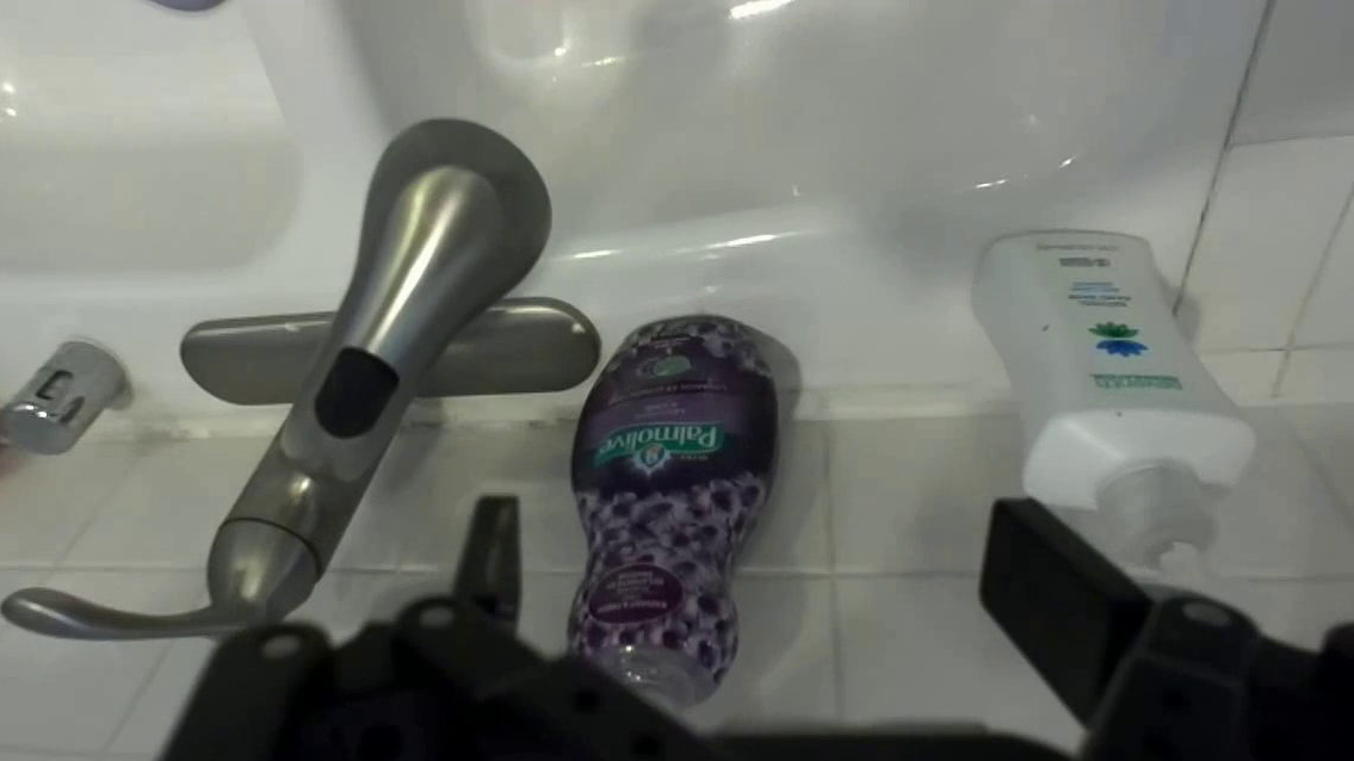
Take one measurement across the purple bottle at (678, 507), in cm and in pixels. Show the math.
Real size ≈ 8.8 cm
Edge pixels: (572, 485), (754, 523)
Size in pixels = √((754 − 572)² + (523 − 485)²) = 186 px
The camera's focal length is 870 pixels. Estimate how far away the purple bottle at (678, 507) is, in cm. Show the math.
Depth = focal length × real size ÷ size in pixels = 870 × 8.8 ÷ 186 = 41.2 cm
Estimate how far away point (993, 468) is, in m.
0.446
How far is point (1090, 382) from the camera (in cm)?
32.3
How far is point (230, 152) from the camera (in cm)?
62.8
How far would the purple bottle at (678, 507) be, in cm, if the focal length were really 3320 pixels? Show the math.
Depth = focal length × real size ÷ size in pixels = 3320 × 8.8 ÷ 186 = 157.1 cm
